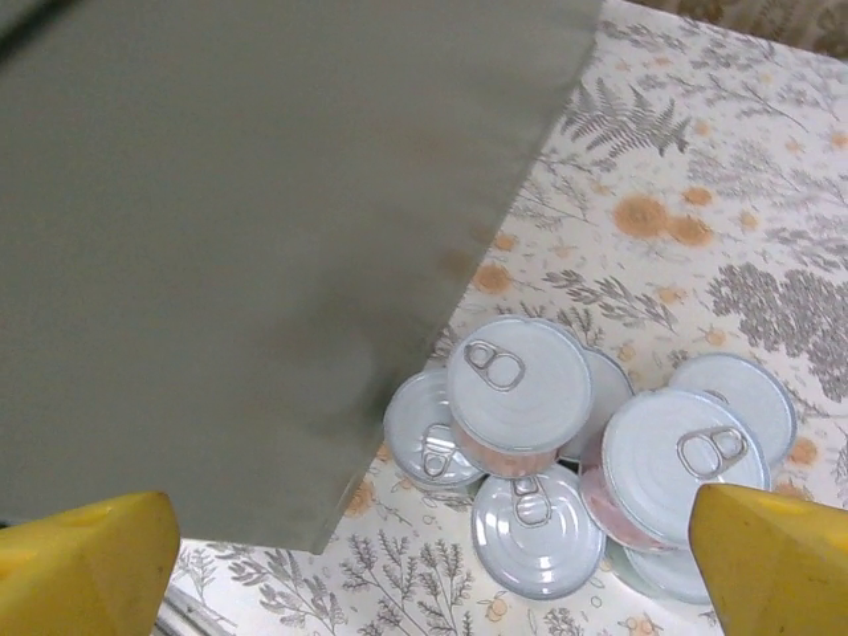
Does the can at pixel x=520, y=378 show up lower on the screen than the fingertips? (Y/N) N
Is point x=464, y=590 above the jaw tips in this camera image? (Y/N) N
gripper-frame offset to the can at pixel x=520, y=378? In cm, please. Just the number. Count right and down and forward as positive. +5, +7, +15
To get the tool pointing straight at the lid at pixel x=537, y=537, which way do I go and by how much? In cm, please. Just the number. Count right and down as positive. +6, +16
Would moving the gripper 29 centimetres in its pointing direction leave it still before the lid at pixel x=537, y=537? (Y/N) N
